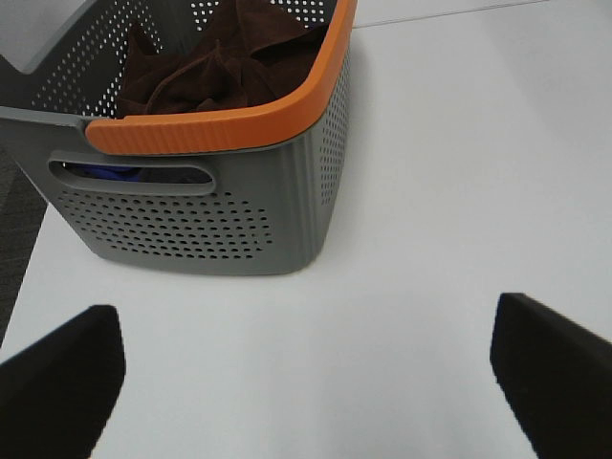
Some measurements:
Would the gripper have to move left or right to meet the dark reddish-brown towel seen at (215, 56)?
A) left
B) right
A)
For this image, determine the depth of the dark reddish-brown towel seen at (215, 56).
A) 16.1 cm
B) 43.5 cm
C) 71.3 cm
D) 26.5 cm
B)
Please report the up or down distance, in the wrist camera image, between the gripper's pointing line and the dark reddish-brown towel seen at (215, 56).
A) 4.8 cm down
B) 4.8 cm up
B)
